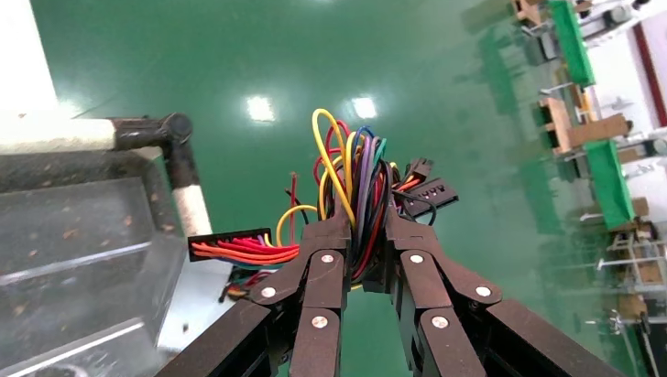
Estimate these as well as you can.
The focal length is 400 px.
[request] What's the distance from my viewpoint to the surface at <575, 251> in metres?
[reply] 4.08
[request] What's the distance from my viewpoint to the surface at <639, 335> in metres?
[reply] 4.43
[request] What's the distance from my viewpoint to the surface at <639, 36> in metres?
[reply] 4.52
[request] What's the distance from my viewpoint to the surface at <648, 71> in metres?
[reply] 4.50
